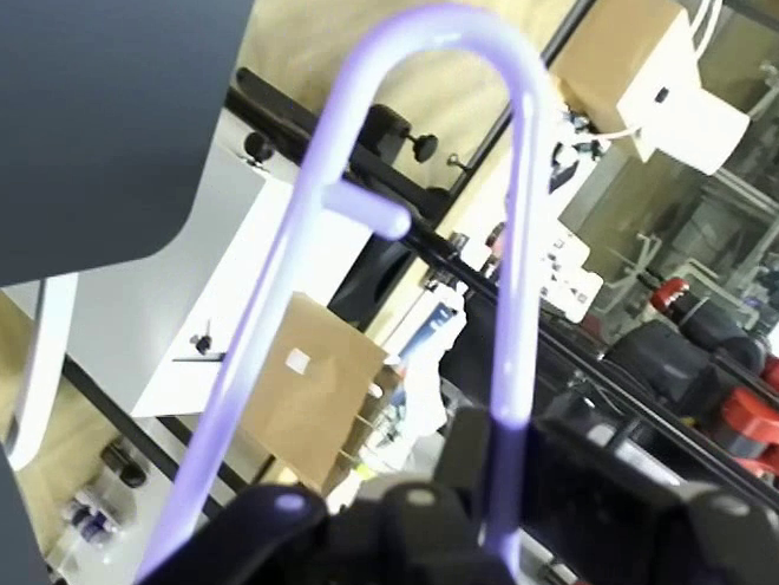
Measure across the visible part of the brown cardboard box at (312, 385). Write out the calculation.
Physical size ≈ 27.6 cm
Opposite edges: (279, 460), (342, 320)
Apparent size = √((342 − 279)² + (460 − 320)²) = 154 px
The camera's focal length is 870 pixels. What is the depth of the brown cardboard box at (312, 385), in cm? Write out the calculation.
Distance = focal length × physical size ÷ apparent size = 870 × 27.6 ÷ 154 = 155.9 cm
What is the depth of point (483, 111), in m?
2.929
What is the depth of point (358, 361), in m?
1.410
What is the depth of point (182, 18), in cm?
75.2
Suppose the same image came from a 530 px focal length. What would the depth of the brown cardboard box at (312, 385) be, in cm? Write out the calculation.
Distance = focal length × physical size ÷ apparent size = 530 × 27.6 ÷ 154 = 95.0 cm
